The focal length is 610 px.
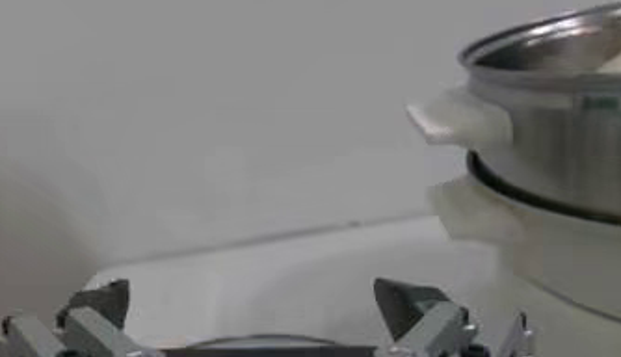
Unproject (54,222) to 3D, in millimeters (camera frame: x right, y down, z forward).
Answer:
(-316, 55, 721)

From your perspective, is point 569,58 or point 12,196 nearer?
point 569,58

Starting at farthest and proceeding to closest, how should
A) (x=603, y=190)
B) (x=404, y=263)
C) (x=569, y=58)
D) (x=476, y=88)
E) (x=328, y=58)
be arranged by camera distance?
(x=328, y=58) → (x=404, y=263) → (x=569, y=58) → (x=476, y=88) → (x=603, y=190)

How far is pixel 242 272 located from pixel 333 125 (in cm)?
19.5

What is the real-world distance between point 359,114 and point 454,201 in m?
0.322

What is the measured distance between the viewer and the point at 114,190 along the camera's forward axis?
715 millimetres

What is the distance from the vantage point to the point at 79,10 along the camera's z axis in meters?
0.650

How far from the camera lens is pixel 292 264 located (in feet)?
2.182

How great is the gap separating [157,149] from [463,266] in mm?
357

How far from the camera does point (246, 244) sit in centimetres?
73.8

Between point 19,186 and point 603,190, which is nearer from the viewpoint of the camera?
point 603,190

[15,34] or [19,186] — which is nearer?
[15,34]

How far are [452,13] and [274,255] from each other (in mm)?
328

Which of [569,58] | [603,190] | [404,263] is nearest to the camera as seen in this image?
[603,190]

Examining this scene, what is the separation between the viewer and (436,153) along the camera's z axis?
28.58 inches

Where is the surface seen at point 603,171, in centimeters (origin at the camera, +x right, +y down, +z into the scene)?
(13.6, -0.4, 31.0)

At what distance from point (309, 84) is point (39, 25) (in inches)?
12.39

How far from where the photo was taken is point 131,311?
2.027ft

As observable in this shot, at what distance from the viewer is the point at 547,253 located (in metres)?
0.356

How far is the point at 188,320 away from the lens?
58.0cm

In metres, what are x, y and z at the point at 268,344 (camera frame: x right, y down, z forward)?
(-0.037, 0.139, 0.520)

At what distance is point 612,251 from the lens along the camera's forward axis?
0.322 m

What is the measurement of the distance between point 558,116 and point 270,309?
1.135ft
